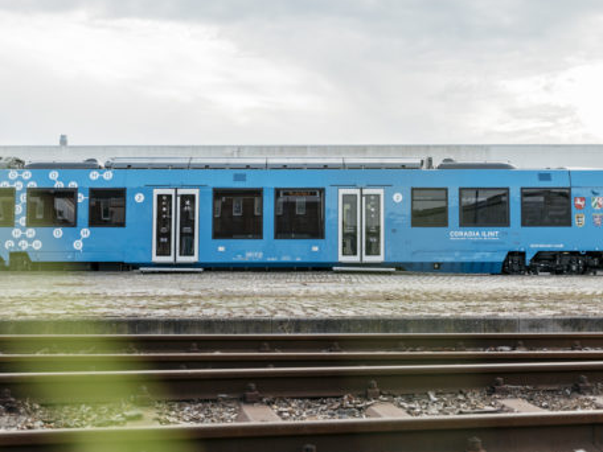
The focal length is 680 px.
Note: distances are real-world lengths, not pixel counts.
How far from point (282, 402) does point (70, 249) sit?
15414 mm

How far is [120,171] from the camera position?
19.7 m

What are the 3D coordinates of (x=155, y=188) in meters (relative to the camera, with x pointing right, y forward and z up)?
(-4.29, 19.69, 1.11)

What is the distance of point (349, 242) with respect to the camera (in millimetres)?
19988

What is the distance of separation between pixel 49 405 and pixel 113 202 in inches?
583

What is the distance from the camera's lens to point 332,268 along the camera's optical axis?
20295 mm

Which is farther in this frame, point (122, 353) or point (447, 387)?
point (122, 353)

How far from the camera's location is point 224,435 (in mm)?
3875

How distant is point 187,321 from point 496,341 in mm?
3941

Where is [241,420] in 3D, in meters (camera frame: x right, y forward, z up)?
(-0.44, 4.91, -1.41)

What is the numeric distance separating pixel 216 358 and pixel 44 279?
1248 cm

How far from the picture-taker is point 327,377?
5667mm

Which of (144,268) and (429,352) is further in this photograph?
(144,268)

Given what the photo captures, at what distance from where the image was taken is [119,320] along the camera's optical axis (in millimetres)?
8880

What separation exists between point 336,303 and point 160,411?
6843 millimetres

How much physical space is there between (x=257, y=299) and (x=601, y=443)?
8.56 m

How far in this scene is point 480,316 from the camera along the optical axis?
9.55 metres

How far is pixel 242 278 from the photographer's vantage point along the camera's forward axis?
1845cm

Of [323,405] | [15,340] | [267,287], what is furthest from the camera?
[267,287]

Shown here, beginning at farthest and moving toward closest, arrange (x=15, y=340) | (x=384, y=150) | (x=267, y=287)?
(x=384, y=150)
(x=267, y=287)
(x=15, y=340)

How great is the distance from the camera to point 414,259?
792 inches

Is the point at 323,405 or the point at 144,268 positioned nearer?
the point at 323,405

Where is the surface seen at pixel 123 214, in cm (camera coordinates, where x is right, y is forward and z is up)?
(-518, 1950, 33)
